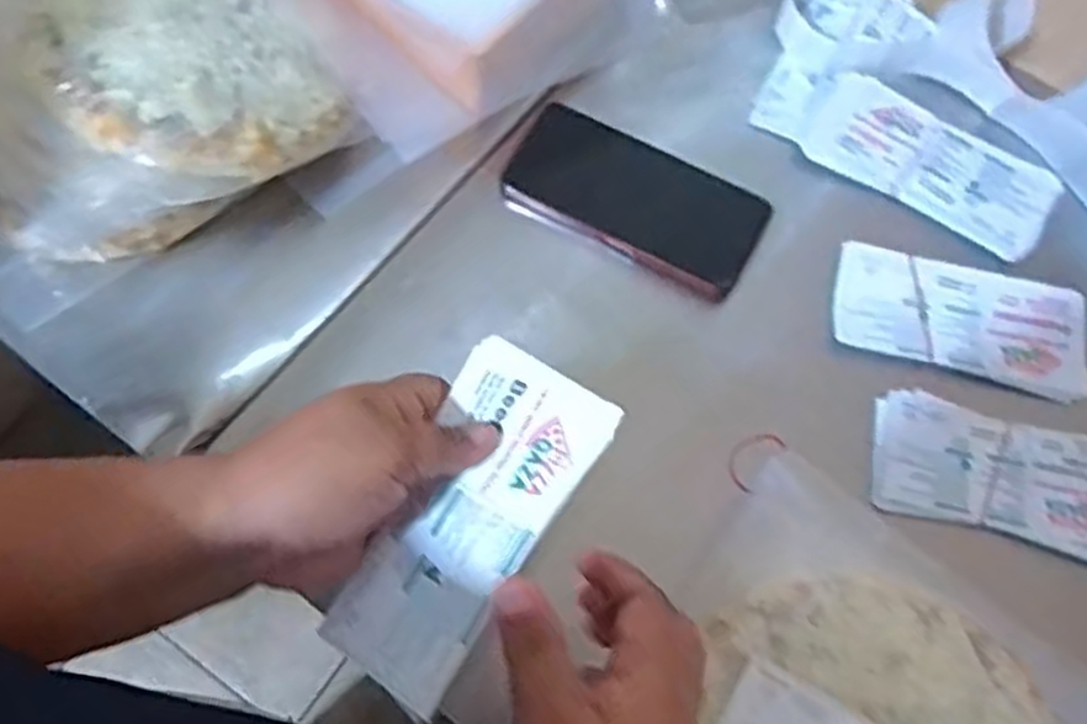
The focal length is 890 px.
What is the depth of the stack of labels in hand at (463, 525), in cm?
37.3
